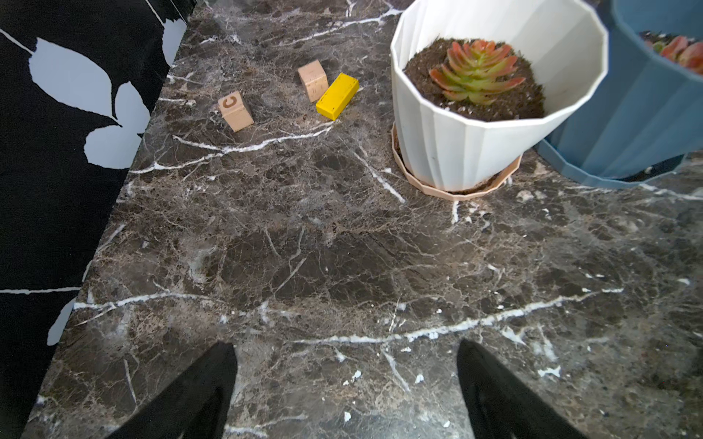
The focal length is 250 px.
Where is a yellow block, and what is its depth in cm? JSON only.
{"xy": [342, 89], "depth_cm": 31.7}
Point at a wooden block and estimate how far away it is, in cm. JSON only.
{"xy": [313, 77], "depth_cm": 30.9}
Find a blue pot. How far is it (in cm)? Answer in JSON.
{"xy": [623, 148], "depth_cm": 20.1}
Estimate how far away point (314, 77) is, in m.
0.309
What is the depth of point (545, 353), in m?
0.209
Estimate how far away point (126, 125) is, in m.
0.381
